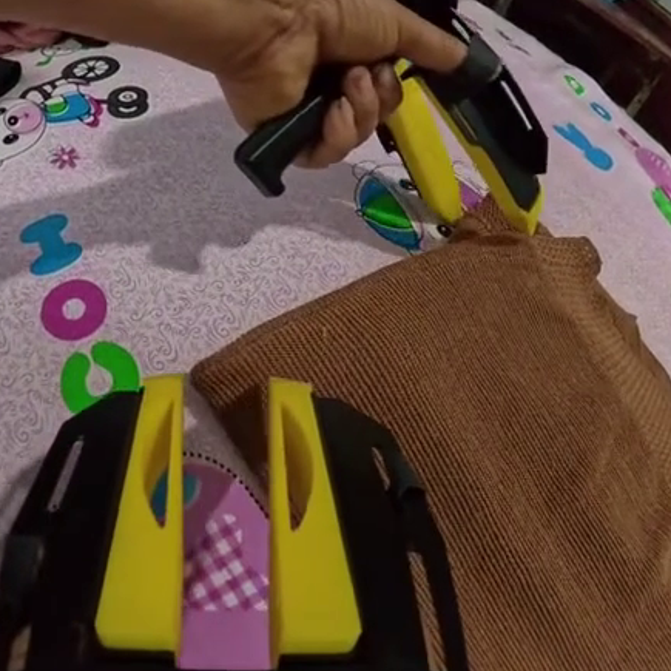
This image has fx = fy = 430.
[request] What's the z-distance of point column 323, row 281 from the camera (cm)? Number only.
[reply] 27
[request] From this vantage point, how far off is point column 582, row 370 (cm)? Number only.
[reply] 30
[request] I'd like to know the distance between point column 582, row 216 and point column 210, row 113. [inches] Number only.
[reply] 15
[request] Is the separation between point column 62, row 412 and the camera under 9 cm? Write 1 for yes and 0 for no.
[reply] 0
